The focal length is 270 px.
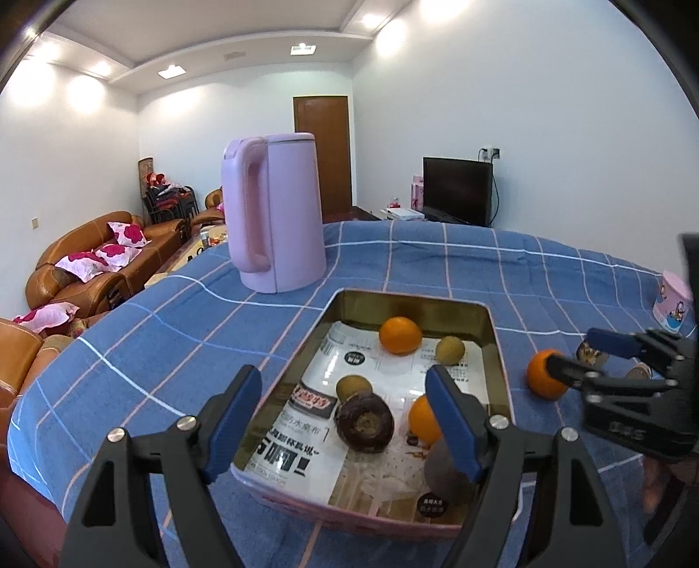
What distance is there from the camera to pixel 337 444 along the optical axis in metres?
0.161

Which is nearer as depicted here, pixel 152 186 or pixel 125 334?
pixel 125 334

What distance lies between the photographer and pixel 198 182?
11.158 feet

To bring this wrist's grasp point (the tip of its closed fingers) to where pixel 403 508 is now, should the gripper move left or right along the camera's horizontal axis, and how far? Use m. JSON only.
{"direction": "right", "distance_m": 0.036}

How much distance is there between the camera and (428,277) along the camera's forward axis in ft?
1.219

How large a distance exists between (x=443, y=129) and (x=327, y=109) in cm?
254.3

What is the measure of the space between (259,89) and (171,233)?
2.580m

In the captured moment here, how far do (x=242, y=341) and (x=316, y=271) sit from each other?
16.3 cm

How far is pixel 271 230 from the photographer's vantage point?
1.052 feet

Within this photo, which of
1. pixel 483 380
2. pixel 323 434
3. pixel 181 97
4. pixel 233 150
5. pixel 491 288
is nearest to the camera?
pixel 323 434

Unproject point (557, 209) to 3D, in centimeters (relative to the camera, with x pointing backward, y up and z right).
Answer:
(-99.4, 46.2, 112.1)

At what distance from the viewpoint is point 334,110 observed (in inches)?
136.49

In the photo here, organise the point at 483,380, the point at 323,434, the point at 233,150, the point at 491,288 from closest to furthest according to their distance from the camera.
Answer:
the point at 323,434 → the point at 483,380 → the point at 233,150 → the point at 491,288

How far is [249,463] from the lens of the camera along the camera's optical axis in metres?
0.132

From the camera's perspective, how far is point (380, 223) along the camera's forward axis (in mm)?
440

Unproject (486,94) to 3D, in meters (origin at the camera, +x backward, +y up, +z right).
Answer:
(-1.172, 1.340, 0.948)

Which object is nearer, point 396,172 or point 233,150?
point 233,150

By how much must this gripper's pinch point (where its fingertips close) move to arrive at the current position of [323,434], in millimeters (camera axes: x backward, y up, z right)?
(-38, -59, -12)

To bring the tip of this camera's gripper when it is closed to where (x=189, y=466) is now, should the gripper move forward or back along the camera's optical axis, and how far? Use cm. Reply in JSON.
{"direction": "back", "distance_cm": 8.0}

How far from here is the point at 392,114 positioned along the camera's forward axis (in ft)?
7.966

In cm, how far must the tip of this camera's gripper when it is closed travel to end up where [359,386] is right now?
5.8

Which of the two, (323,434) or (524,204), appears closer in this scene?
(323,434)

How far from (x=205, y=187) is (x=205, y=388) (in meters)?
4.217

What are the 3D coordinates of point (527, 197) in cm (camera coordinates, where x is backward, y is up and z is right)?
(-119.0, 58.3, 106.8)

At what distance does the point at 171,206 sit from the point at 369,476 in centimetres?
394.8

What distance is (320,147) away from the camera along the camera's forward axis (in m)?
3.703

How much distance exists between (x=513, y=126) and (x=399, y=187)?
171.6 cm
